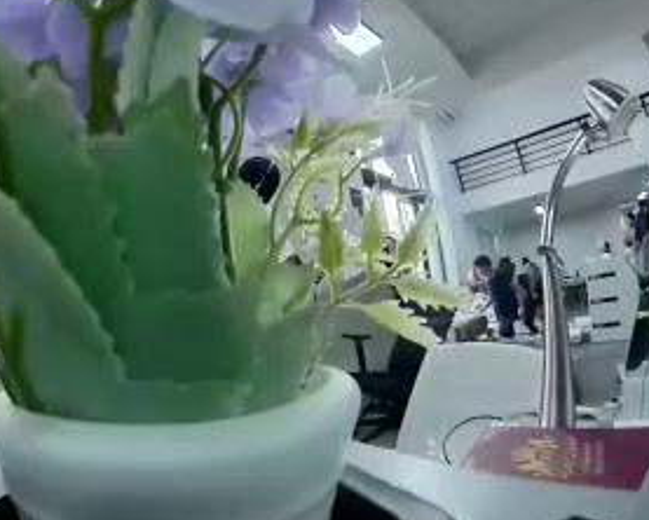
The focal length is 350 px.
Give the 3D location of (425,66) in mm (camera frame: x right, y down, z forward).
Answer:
(943, -1605, 2994)

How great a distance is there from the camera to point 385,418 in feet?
8.89

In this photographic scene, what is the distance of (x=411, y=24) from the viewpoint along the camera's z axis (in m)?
2.37

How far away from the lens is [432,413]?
0.98m

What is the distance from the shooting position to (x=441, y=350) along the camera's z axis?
1.07 m

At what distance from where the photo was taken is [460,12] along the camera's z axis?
2536mm

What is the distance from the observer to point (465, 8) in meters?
2.49

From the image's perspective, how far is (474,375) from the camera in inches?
36.02

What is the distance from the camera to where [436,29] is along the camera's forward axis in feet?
8.82

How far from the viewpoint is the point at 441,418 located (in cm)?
94.2
